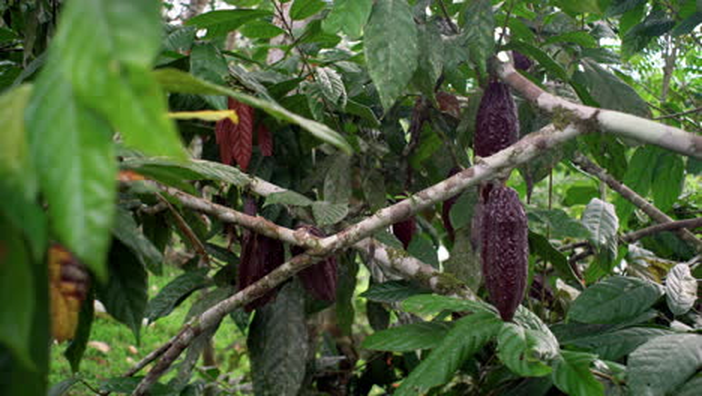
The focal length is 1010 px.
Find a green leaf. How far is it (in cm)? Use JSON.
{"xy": [72, 168], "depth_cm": 78.4}
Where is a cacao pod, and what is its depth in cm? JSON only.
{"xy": [504, 249], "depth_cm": 153.5}
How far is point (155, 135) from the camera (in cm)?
78.6
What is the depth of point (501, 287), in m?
1.521
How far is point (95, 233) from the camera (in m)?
0.772
